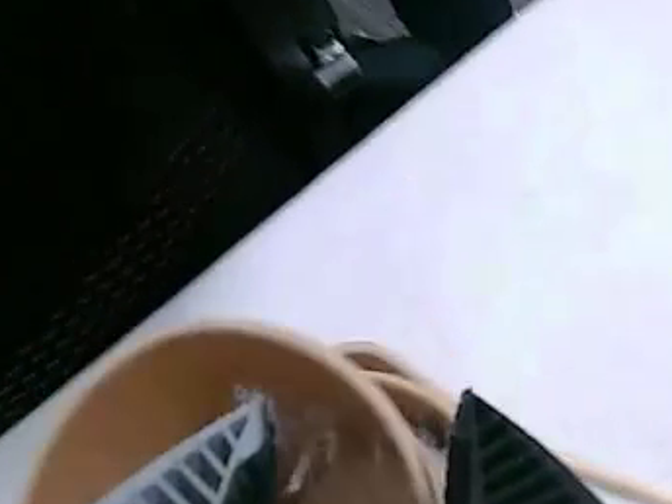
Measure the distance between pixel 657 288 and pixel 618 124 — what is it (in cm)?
8.2

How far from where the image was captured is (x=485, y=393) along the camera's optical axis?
1.170 ft

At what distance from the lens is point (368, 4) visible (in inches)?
55.73

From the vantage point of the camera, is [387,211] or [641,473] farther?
[387,211]

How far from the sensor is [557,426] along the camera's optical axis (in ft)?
1.113

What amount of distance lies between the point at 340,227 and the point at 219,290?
0.068 meters

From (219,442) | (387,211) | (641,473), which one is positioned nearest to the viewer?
(219,442)

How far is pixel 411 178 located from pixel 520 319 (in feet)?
0.305

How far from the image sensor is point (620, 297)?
13.94 inches

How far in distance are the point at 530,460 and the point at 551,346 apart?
9.83 inches

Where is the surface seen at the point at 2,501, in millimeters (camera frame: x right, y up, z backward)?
(-161, -121, -425)

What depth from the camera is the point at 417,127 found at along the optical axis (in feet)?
1.425

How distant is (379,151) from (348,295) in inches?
3.09

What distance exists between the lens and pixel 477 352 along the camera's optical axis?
1.203 ft

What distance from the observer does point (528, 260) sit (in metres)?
0.378

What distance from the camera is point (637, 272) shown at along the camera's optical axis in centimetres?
35.7

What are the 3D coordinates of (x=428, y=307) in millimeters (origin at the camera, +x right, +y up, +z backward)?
(41, -24, -385)

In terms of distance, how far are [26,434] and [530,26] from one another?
32.2cm

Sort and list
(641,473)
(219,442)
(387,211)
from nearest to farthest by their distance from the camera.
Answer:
(219,442), (641,473), (387,211)

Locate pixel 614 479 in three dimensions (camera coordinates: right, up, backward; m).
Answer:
(0.101, -0.083, -0.321)

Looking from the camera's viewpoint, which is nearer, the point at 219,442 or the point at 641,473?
the point at 219,442

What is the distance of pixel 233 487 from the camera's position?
10.9cm
